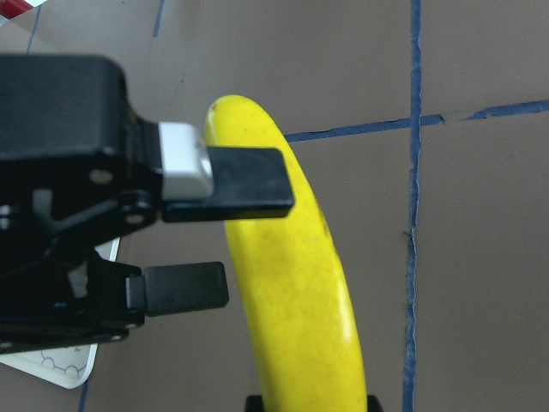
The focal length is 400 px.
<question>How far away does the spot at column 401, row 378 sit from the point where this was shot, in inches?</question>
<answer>13.0 in from the camera.</answer>
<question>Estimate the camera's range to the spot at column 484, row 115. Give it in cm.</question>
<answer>Roughly 35.2 cm.</answer>
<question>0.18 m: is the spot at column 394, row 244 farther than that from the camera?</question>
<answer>Yes.</answer>
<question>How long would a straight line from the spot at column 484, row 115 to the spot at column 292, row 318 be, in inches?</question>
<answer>It comes to 12.2 in.</answer>
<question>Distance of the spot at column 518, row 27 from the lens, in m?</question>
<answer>Close to 0.357 m.</answer>
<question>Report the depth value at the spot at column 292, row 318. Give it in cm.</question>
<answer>The spot at column 292, row 318 sits about 12.7 cm away.</answer>
